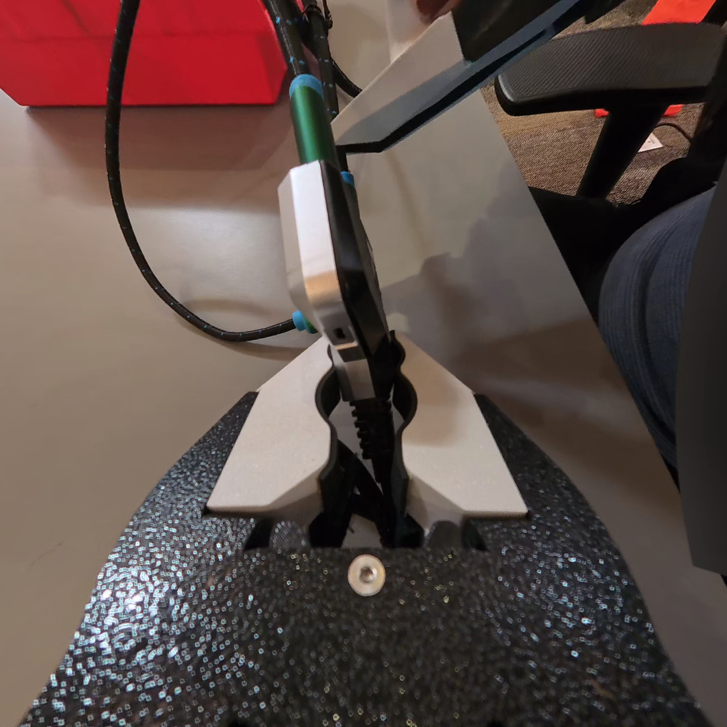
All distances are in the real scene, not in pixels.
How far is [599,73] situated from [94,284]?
0.468m

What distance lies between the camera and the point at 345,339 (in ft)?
0.269

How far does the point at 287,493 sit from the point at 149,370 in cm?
18.1

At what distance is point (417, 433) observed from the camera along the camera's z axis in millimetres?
81

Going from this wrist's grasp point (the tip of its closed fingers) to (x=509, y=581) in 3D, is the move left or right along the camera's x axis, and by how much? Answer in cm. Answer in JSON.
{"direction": "right", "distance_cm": 2.3}

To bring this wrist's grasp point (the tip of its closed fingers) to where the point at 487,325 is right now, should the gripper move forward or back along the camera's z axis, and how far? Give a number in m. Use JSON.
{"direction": "forward", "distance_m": 0.039}

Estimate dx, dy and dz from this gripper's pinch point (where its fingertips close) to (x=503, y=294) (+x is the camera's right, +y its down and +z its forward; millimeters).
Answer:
(90, -30, 45)

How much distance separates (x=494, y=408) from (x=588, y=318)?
14.6 centimetres

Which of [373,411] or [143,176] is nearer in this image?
[373,411]

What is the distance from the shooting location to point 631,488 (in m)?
0.155

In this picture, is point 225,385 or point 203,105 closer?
point 225,385

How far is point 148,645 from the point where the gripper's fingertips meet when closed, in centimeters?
12.6

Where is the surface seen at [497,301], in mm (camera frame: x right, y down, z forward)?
(86, -39, 196)

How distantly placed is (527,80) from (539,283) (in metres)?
0.241

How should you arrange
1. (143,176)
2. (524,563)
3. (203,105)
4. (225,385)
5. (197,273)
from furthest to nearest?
(203,105) > (143,176) > (197,273) > (225,385) > (524,563)

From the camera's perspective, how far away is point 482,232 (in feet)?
0.705

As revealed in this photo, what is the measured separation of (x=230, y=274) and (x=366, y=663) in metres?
0.227

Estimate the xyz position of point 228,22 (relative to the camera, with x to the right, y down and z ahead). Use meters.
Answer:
(-0.098, -0.246, 0.220)

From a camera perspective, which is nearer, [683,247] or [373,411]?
[373,411]

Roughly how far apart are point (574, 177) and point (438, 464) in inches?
57.36

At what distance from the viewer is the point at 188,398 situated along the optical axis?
0.189m

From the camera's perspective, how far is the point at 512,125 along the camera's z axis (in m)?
1.224

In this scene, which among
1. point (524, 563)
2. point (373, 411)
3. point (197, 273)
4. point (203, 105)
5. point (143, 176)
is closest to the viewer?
point (524, 563)

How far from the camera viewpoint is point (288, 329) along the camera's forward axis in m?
0.192

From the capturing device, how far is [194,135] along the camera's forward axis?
0.272 meters

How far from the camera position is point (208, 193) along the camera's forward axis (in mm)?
247

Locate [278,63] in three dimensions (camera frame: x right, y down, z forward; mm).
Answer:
(-70, -249, 253)
